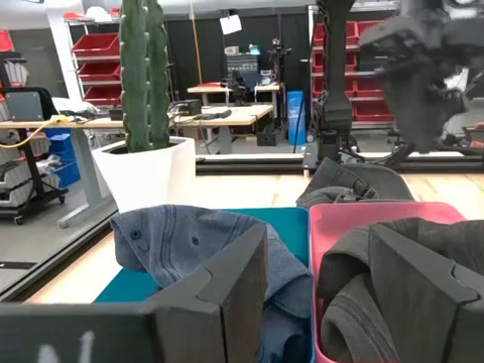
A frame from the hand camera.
- Is the gripper's aim off the pink bin @ [335, 218] by no more than 2 inches?
= no
- How far sideways must you move the gripper to be aligned with the blue denim cap @ [169, 236]? Give it in inches. Use signs: + is left.
= 4.8
- How far should I advance the hand so its fingertips are level with the blue denim cap @ [169, 236]? Give it in inches.
= 6.6
- How far is the pink bin @ [335, 218] beyond where the jaws currently end, along the gripper axis? Give it in inches.
= 11.4
